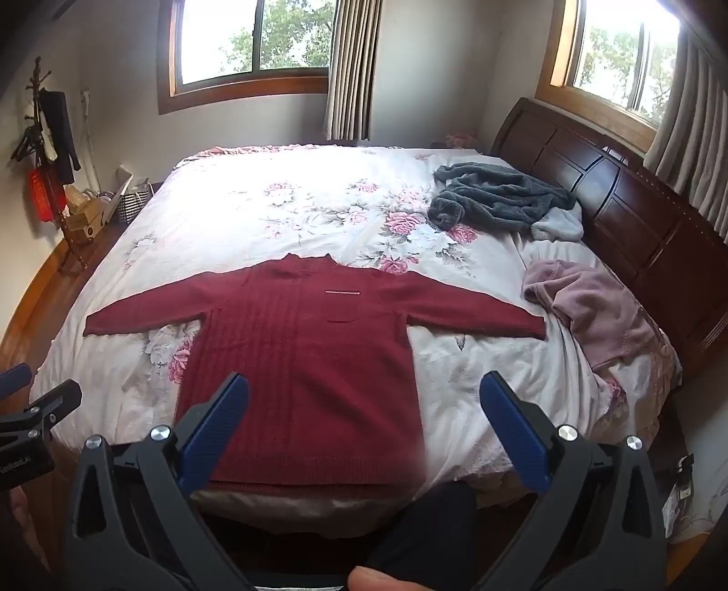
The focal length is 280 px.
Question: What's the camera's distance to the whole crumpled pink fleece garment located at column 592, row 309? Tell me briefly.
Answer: Maybe 0.584m.

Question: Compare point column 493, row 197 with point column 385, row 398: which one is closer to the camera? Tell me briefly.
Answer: Pretty sure it's point column 385, row 398.

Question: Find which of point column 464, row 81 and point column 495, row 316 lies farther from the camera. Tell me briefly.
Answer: Point column 464, row 81.

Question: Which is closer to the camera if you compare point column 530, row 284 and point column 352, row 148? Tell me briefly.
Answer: It's point column 530, row 284.

